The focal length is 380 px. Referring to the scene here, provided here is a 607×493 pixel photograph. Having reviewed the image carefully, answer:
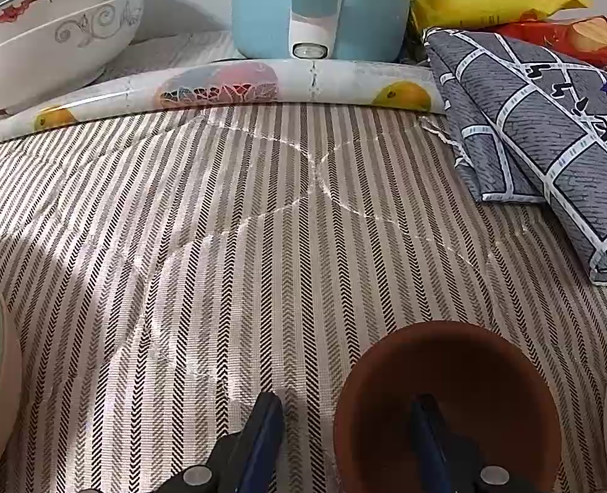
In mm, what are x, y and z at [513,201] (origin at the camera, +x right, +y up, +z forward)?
(116, 29, 190)

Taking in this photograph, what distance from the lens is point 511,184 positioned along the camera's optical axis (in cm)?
18.5

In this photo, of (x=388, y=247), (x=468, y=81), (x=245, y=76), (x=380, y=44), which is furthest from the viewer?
(x=380, y=44)

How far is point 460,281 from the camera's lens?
16.1cm

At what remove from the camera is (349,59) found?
258 millimetres

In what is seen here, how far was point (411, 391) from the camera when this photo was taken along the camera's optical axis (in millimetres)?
116

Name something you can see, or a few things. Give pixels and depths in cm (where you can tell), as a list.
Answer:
- striped quilted cloth [240, 249]: 16.6 cm
- dark brown bowl [450, 404]

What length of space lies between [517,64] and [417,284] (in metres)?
0.17

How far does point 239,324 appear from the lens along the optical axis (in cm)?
14.3

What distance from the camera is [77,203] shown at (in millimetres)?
185

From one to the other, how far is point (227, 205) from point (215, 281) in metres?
0.04

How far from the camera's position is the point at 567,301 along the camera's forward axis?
0.16m

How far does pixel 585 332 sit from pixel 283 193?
16.7 centimetres

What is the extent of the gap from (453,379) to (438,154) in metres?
0.15

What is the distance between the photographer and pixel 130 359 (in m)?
0.13

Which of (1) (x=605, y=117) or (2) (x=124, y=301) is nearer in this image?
(2) (x=124, y=301)

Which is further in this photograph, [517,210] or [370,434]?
[517,210]

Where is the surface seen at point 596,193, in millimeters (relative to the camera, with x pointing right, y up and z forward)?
(127, 30, 131)
